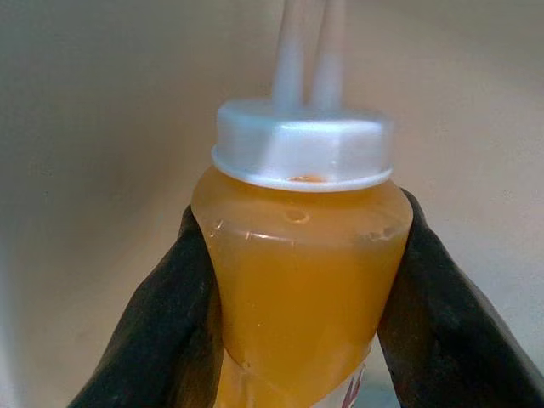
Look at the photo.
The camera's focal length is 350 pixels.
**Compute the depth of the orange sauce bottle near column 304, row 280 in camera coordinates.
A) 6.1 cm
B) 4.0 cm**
A)

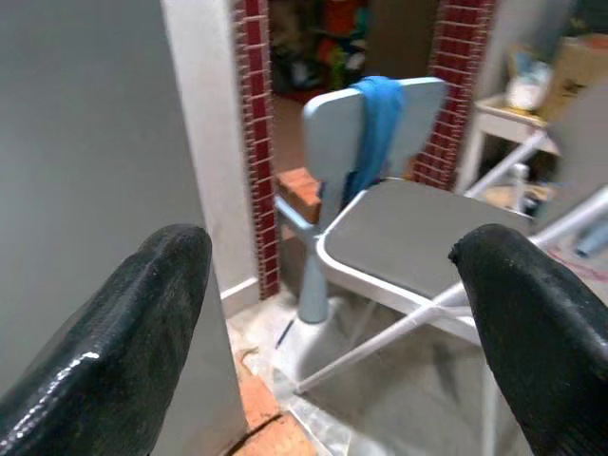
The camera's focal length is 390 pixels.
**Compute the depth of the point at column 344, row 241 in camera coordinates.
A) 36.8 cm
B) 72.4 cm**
B)

